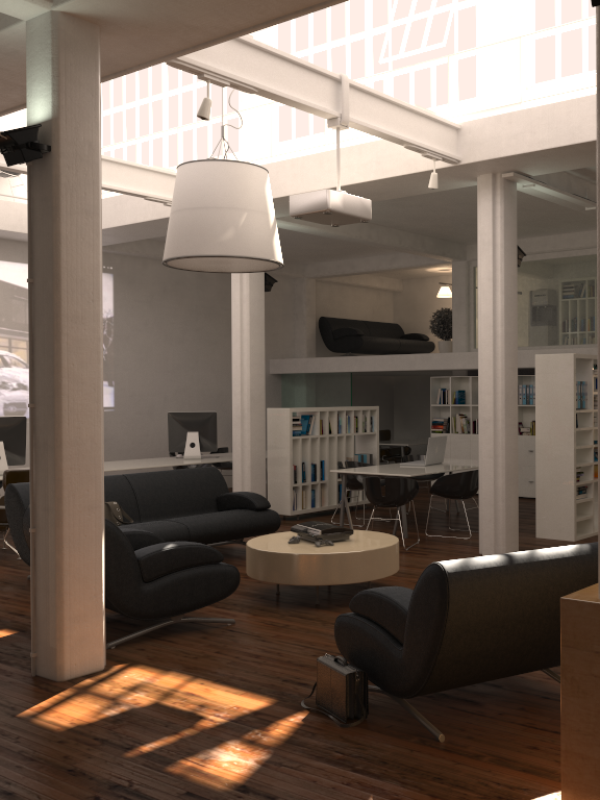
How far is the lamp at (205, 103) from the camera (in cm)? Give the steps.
Endpoints: (210, 82), (198, 118)
True size ≈ 33.7 cm
Size in the image = √((210 − 198)² + (118 − 82)²) = 38 px
Focal length ≈ 920 px
Distance = focal length × true size / size in the image = 920 × 33.7 / 38 = 815.9 cm
